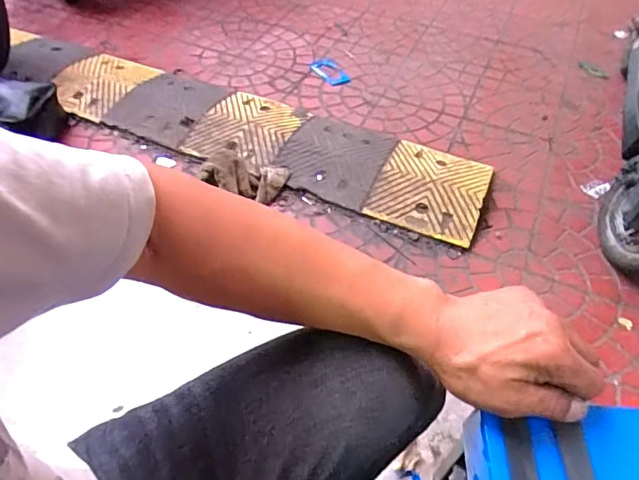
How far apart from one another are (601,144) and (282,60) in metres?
1.014

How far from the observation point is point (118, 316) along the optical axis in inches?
34.53

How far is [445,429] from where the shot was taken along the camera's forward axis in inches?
30.97

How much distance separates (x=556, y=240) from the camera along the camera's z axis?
1.064 metres

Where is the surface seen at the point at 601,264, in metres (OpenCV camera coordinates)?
(0.605, 0.052, 1.027)

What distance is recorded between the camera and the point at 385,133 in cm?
130.7

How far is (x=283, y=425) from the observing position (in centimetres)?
37.5

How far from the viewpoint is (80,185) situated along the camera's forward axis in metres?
0.282

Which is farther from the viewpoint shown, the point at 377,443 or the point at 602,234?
the point at 602,234

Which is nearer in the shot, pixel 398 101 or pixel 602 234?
pixel 602 234

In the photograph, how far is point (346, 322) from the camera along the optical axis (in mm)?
372

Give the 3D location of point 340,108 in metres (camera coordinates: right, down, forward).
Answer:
(0.063, -0.382, 1.393)

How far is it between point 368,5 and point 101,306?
1597mm

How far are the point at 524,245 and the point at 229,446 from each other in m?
0.868

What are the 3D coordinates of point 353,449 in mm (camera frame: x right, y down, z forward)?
(27, 163, 372)

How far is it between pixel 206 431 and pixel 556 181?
43.42 inches

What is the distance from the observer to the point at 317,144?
1218mm

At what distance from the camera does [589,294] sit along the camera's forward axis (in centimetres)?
96.7

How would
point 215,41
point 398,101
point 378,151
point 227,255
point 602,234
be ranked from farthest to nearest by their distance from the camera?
point 215,41 > point 398,101 > point 378,151 > point 602,234 > point 227,255

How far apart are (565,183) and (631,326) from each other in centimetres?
40.9

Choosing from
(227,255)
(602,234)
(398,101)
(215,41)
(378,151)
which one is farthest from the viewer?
(215,41)

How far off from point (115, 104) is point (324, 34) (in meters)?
0.777

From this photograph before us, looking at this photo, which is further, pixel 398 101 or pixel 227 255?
pixel 398 101
